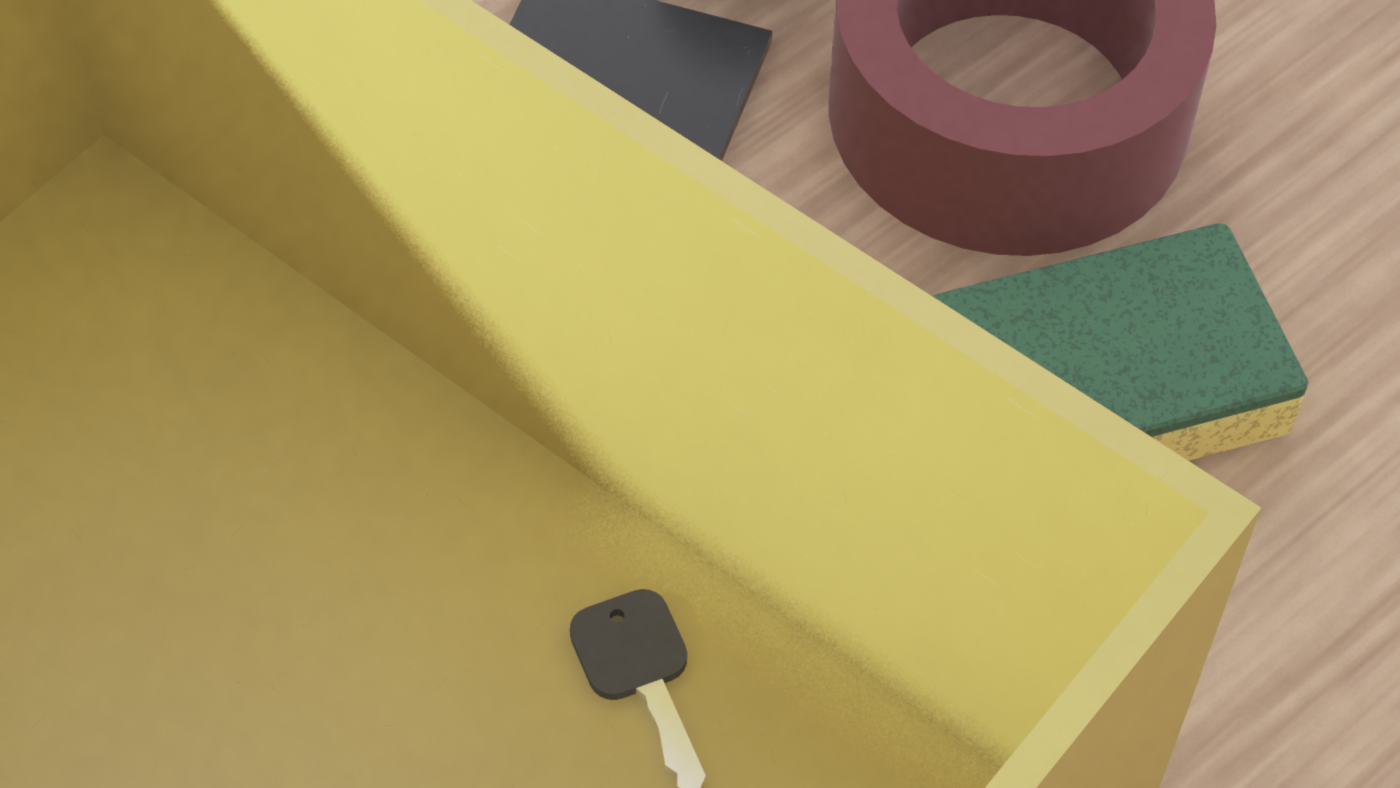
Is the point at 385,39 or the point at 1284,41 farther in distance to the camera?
the point at 1284,41

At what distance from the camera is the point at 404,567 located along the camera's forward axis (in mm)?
730

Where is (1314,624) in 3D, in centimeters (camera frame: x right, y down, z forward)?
(16.7, 6.3, 72.7)

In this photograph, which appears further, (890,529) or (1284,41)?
(1284,41)

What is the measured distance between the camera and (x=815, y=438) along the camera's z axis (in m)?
0.641

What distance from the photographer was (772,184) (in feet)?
2.646

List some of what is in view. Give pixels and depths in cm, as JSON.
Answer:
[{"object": "sponge", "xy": [1155, 338], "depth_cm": 74.5}, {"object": "key", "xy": [639, 667], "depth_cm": 71.0}]

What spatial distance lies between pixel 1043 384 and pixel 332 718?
9.33 inches

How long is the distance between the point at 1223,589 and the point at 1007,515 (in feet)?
0.186

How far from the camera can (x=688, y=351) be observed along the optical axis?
2.143ft

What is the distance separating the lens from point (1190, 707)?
0.713 meters

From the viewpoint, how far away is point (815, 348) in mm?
610

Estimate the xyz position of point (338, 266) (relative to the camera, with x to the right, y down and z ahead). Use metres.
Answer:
(-0.103, -0.036, 0.761)

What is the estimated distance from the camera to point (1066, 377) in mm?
738

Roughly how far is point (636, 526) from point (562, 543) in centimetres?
2.1

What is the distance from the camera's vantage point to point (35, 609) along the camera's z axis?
723 millimetres

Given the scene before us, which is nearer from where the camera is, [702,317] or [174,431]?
[702,317]

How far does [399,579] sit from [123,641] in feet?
0.247
